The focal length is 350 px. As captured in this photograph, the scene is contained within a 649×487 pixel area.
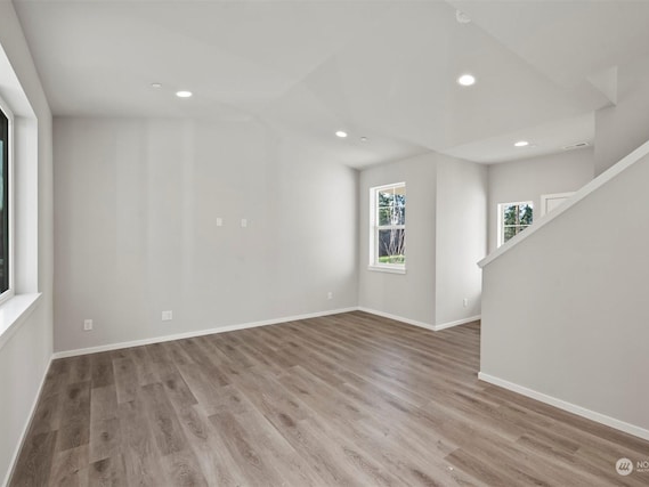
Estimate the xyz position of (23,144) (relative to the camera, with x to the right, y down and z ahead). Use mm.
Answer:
(-2339, -771, 2830)

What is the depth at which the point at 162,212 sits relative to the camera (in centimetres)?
440

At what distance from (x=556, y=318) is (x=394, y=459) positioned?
1631mm

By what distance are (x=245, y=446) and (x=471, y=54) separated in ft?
10.8

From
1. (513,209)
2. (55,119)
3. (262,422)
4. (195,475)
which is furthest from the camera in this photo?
(513,209)

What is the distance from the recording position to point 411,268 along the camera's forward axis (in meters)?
5.23

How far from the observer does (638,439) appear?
217 cm

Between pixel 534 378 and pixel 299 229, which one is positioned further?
pixel 299 229

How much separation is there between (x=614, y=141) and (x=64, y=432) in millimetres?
4749

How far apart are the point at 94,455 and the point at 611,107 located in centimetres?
463

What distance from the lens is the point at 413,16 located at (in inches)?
96.6

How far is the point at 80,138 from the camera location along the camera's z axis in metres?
3.94

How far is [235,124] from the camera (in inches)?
190

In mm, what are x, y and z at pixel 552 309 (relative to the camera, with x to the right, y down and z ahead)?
(1745, 506, 2649)

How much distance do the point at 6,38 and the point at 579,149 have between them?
18.2 ft

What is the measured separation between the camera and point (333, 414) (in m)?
2.55

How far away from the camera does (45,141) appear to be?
10.7ft

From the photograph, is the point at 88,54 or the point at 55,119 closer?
the point at 88,54

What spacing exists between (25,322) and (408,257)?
14.2ft

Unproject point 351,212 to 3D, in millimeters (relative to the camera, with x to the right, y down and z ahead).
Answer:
(483, -535, 6156)

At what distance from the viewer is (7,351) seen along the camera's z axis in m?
2.02

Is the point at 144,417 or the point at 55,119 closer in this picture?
the point at 144,417

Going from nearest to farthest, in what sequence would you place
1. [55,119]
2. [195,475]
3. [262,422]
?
[195,475]
[262,422]
[55,119]
